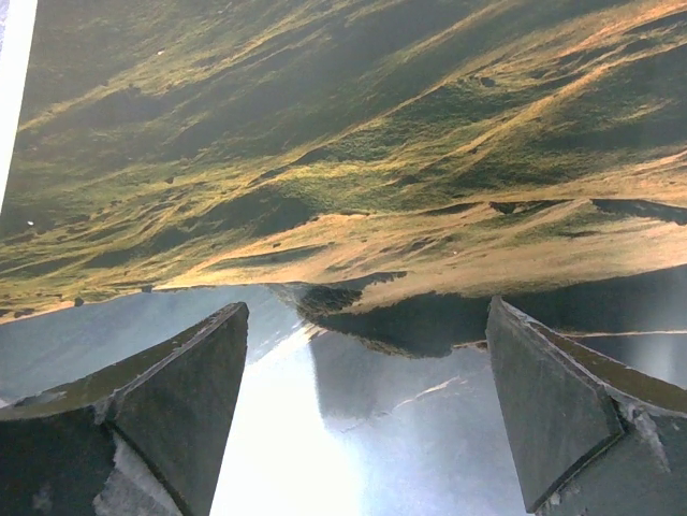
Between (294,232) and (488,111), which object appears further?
(294,232)

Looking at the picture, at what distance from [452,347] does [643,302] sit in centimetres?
6.1

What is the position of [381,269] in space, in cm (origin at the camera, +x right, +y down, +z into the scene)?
(1.4, 0.4, 16.7)

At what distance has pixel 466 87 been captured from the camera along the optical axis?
159mm

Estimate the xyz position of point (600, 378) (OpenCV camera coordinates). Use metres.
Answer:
(0.047, 0.022, 0.081)

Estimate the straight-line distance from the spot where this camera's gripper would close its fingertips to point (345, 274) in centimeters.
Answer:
2.6

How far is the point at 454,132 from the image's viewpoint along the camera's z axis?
15.9 centimetres

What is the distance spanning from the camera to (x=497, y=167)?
6.05 inches

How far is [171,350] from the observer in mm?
102

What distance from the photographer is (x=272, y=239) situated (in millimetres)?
183

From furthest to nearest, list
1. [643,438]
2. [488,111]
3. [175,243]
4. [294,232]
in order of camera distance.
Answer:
[175,243] → [294,232] → [488,111] → [643,438]

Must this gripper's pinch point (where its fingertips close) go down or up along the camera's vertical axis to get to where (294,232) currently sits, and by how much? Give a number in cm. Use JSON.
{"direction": "up", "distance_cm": 2.7}

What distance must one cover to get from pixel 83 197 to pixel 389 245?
148 mm

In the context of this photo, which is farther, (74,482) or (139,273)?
(139,273)

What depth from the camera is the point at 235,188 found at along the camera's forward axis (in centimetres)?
19.1

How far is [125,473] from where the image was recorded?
0.250ft

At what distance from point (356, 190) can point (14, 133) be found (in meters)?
0.185

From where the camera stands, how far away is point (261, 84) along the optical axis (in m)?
0.188

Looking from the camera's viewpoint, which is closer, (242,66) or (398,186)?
(398,186)

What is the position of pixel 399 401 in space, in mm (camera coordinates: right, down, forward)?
(20, 50, 162)

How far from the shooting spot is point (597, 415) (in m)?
0.074

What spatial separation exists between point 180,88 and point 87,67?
0.186ft

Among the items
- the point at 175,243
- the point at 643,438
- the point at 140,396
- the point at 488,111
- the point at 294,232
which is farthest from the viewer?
the point at 175,243

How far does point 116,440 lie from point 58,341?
17.6 centimetres

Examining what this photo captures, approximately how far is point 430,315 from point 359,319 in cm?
2.7

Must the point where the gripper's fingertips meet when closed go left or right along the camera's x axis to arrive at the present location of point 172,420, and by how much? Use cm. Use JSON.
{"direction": "left", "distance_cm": 4.1}

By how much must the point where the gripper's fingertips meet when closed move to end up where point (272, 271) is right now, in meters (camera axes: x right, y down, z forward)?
(-0.035, -0.012, 0.033)
